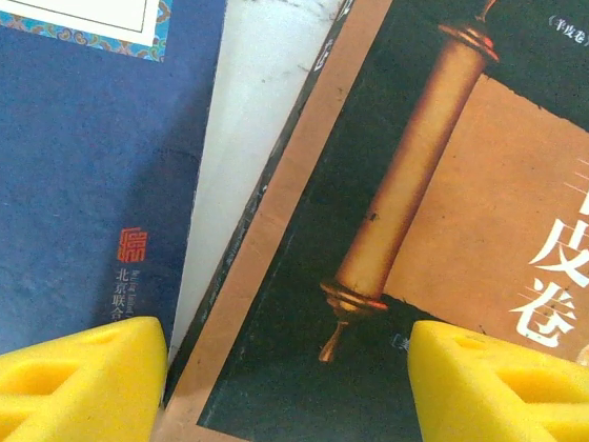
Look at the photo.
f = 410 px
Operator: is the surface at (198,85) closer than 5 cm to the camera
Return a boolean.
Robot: False
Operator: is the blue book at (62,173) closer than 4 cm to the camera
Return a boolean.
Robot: False
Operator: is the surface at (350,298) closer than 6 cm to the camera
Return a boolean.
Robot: False
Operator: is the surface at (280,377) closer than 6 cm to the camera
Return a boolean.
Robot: False
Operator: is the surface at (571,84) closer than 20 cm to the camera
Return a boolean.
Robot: True
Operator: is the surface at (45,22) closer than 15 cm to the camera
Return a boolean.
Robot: True
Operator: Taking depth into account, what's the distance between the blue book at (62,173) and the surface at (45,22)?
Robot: 3.0 cm.
